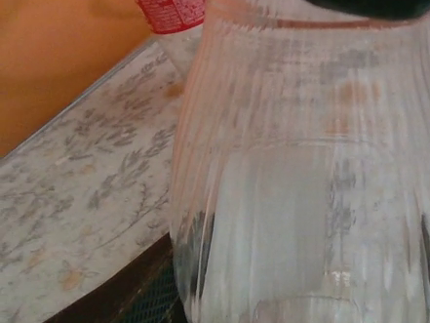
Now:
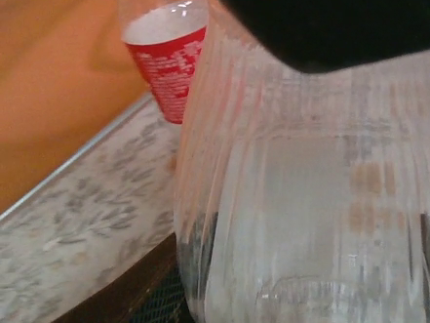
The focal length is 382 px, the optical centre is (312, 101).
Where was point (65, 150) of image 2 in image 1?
[73, 90]
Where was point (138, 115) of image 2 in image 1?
[139, 57]
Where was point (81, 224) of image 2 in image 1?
[88, 144]
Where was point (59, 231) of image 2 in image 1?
[68, 151]
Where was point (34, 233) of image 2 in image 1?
[48, 153]
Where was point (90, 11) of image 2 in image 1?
out of view
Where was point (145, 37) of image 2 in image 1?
out of view
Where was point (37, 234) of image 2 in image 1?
[50, 153]
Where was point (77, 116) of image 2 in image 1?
[82, 59]
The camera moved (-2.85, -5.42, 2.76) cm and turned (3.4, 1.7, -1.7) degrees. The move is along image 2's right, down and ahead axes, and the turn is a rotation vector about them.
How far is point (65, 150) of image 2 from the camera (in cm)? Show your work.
Match in image 1: (73, 90)
Lens distortion: small
Corrected for the turn = (73, 90) rotated by (-3.4, -1.7, 1.7) degrees = (57, 105)
Shift in y = 105 - 150 = -45 px
Pixels from centre = 105 - 101 = 4 px
Depth = (focal length * move down - pixels from centre * move ahead) / shift = (382 * (-5.42) - 4 * 2.76) / (-45) = (-2070.44 - 11.04) / (-45) = -2081.48 / (-45) = 46.3 cm
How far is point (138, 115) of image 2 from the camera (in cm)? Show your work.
Match in image 1: (139, 57)
Lens distortion: small
Corrected for the turn = (139, 57) rotated by (-3.4, -1.7, 1.7) degrees = (127, 74)
Shift in y = 74 - 115 = -41 px
Pixels from centre = 74 - 101 = -27 px
Depth = (focal length * move down - pixels from centre * move ahead) / shift = (382 * (-5.42) - (-27) * 2.76) / (-41) = (-2070.44 - (-74.52)) / (-41) = -1995.92 / (-41) = 48.7 cm
